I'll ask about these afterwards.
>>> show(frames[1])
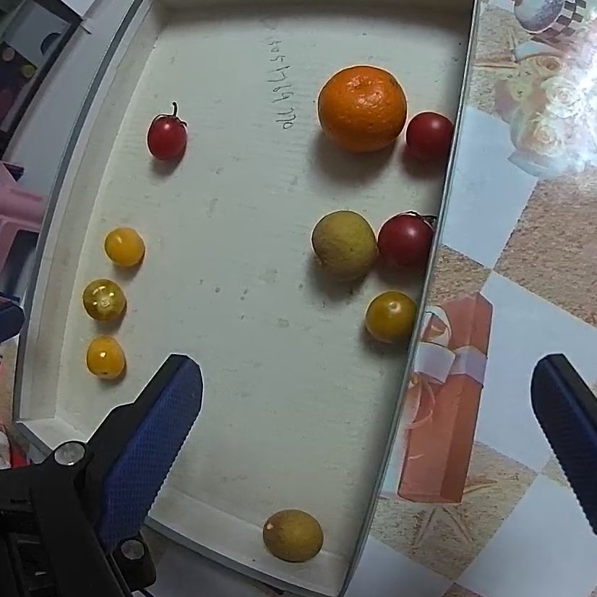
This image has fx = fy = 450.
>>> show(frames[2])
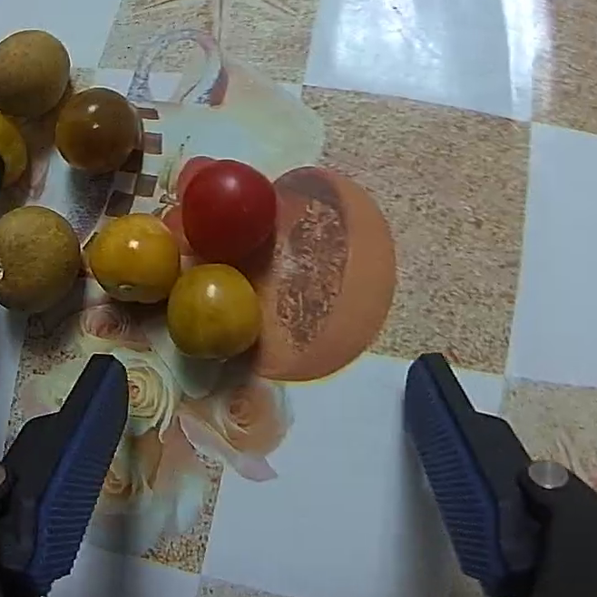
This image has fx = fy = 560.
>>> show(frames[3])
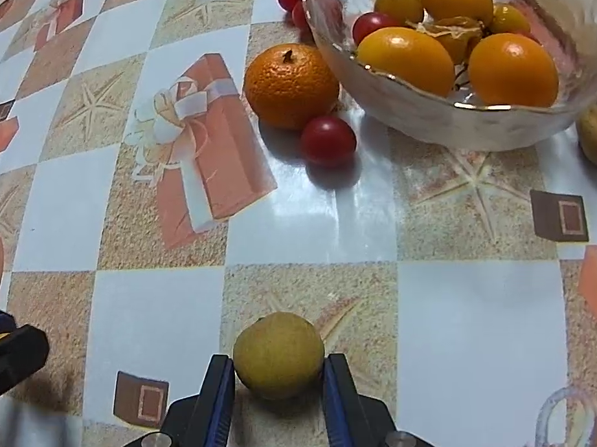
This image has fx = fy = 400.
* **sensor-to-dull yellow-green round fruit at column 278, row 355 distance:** 11.0 centimetres
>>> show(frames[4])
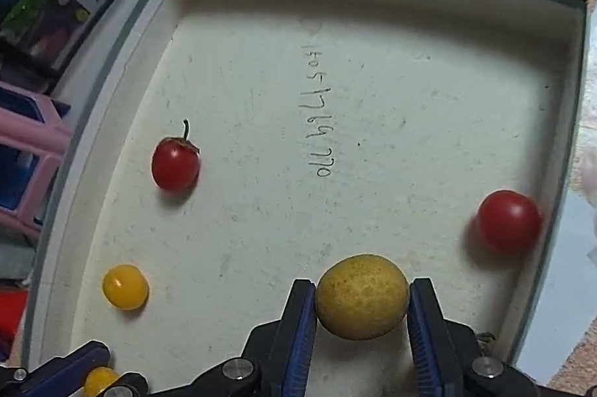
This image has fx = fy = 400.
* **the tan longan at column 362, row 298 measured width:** 2.7 centimetres
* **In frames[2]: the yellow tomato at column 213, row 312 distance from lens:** 12.0 centimetres
